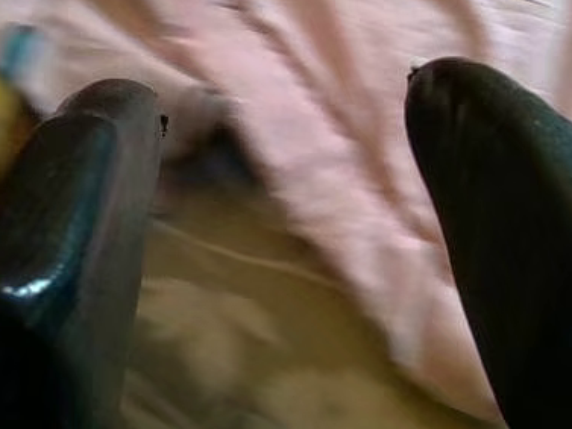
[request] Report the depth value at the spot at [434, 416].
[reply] 27.8 cm
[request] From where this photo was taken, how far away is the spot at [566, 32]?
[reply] 38.3 cm
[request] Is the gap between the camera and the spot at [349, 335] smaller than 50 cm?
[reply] yes
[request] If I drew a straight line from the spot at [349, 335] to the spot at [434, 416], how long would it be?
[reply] 5.1 cm
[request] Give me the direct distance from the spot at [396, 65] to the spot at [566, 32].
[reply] 12.7 cm
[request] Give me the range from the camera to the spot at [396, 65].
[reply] 34.7 cm
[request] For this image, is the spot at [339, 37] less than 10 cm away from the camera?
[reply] no
